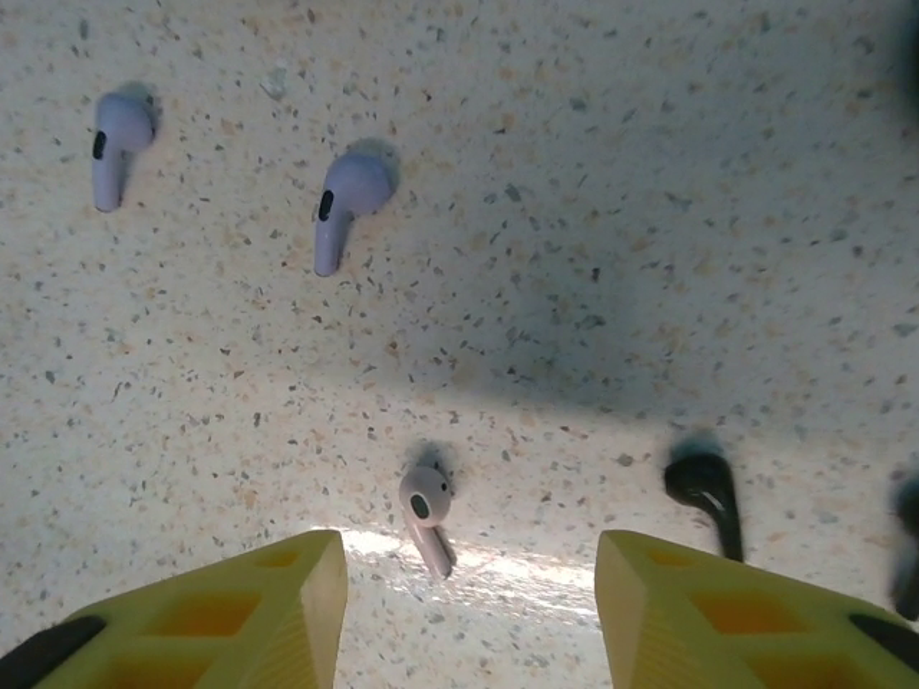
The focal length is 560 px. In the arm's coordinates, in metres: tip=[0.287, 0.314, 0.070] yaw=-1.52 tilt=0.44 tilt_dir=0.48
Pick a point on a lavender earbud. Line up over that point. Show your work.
Lavender earbud: at (122, 118)
Spot straight below the gripper: (510, 466)
Gap right in the picture: about -0.106 m
Gap up in the picture: about 0.096 m
Picture right, in the arm's axes = (cos(yaw), sin(yaw)) = (cos(-1.52), sin(-1.52)) = (0.051, -0.999)
Picture up, in the arm's axes = (-sin(yaw), cos(yaw)) = (0.999, 0.051)
Move = gap right * picture right + gap up * picture up = -0.106 * (0.051, -0.999) + 0.096 * (0.999, 0.051) = (0.090, 0.111) m
Goal = tip + move = (0.287, 0.314) + (0.090, 0.111) = (0.377, 0.425) m
Distance to move = sqrt(0.090^2 + 0.111^2) = 0.143 m
Lined up before moving (within 0.02 m)? 0.143 >= 0.02, so no
